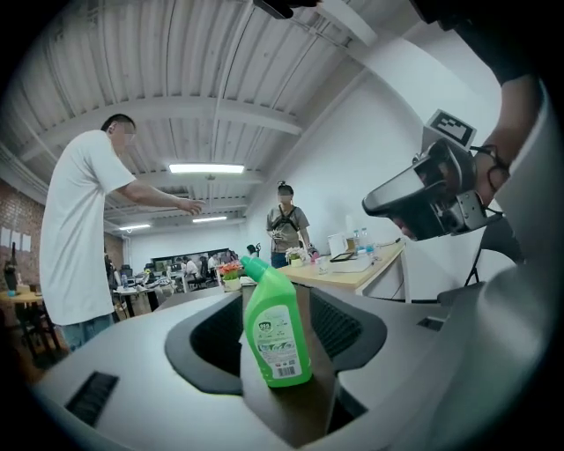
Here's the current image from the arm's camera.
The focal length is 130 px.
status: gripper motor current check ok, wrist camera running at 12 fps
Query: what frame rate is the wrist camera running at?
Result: 12 fps
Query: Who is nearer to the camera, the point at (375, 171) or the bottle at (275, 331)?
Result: The bottle at (275, 331).
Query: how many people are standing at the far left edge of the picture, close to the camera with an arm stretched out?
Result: there's one person there with an arm stretched out.
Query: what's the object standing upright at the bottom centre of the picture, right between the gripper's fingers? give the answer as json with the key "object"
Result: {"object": "bottle"}
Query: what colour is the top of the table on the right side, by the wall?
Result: light wood, kind of tan
